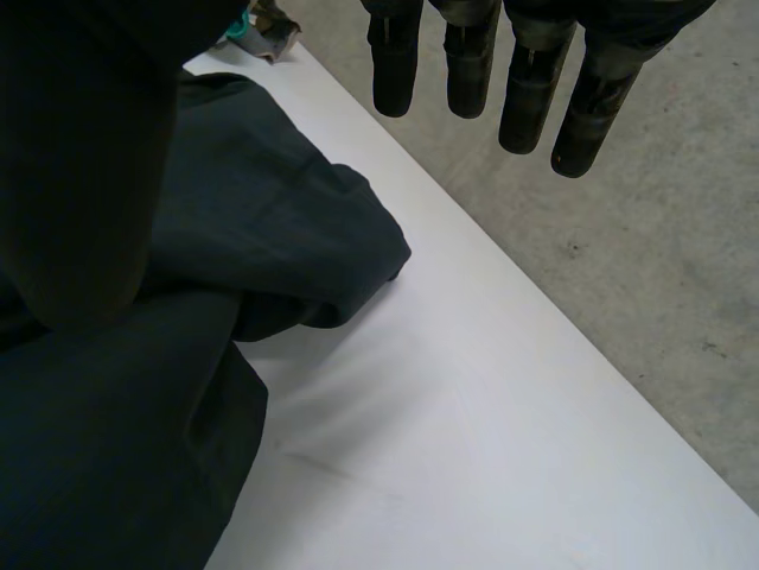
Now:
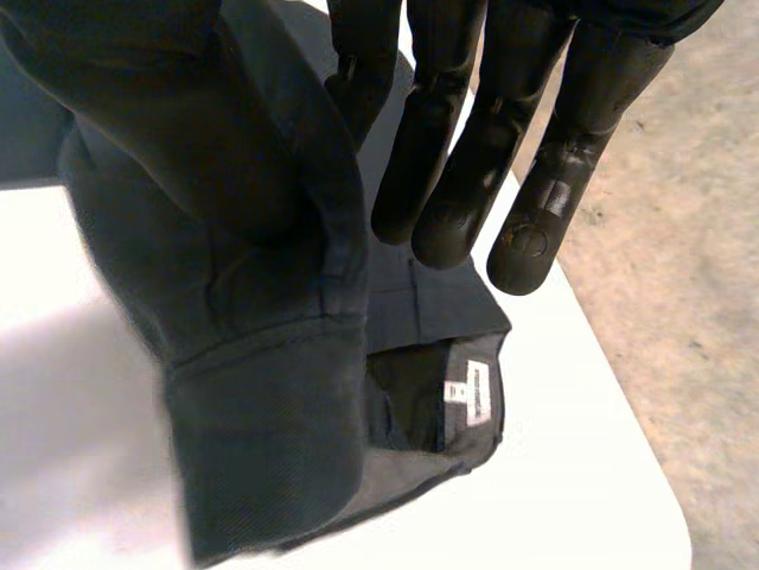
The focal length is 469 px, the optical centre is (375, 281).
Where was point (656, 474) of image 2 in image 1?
[724, 490]
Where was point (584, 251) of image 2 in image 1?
[572, 285]
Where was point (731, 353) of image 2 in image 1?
[746, 344]
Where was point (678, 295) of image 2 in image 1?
[675, 302]
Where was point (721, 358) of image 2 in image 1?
[739, 351]
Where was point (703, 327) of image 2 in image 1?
[710, 326]
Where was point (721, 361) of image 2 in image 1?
[740, 355]
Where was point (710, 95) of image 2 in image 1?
[635, 121]
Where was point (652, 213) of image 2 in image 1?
[623, 233]
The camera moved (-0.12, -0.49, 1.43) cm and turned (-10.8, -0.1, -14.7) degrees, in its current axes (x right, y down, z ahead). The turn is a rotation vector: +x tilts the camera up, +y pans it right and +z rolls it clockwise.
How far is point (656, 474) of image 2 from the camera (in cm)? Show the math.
Same point in image 1: (724, 490)
Lens distortion: small
With the camera's turn undone = (724, 490) rotated by (10.8, 0.1, 14.7) degrees = (650, 466)
Parallax in y = 466 - 474 = -8 px, too small to triangulate
Depth ≈ 61.3 cm
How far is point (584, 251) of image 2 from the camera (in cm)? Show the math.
Same point in image 1: (572, 285)
Lens distortion: small
With the camera's turn undone = (572, 285) rotated by (10.8, 0.1, 14.7) degrees = (578, 247)
Parallax in x = 578 - 584 = -6 px, too small to triangulate
Depth ≈ 64.3 cm
